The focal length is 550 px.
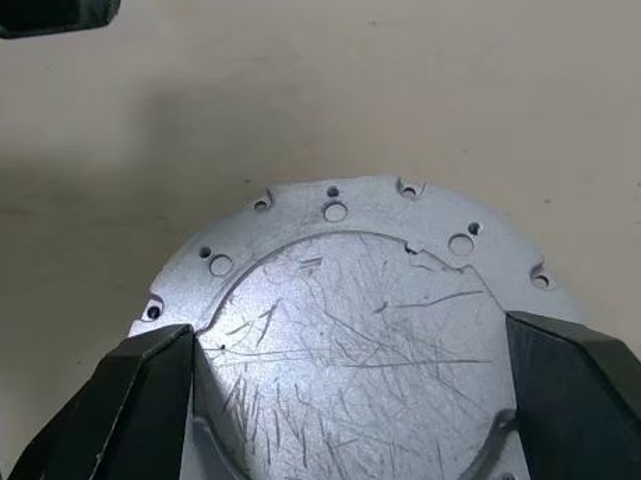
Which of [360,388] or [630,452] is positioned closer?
[630,452]

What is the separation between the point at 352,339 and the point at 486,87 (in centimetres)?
10.4

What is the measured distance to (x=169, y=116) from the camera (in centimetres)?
17.2

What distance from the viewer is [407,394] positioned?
0.307ft

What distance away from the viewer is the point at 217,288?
10.6 centimetres

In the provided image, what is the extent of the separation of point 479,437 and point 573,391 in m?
0.020

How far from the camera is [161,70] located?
18.0 centimetres

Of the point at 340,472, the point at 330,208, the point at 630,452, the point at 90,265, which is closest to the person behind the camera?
the point at 630,452

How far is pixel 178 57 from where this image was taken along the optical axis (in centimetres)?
18.2

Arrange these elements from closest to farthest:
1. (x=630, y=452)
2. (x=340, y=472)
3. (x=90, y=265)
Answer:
(x=630, y=452), (x=340, y=472), (x=90, y=265)

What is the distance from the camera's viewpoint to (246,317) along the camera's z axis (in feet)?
0.333

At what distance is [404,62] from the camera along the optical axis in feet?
0.573

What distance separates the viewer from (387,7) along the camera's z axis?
184 millimetres

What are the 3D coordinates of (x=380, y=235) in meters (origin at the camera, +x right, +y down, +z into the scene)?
(0.012, -0.001, 0.108)

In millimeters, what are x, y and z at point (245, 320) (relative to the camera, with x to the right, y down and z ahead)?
(-14, 15, 101)

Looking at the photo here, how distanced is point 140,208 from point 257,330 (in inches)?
3.05

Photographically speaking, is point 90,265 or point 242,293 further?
point 90,265

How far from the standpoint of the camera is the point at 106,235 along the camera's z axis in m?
0.158

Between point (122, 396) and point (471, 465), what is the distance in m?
0.057

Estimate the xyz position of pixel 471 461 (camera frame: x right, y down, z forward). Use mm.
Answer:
(25, 36, 89)

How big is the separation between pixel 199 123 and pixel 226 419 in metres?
0.105

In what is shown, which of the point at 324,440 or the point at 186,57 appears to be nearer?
the point at 324,440
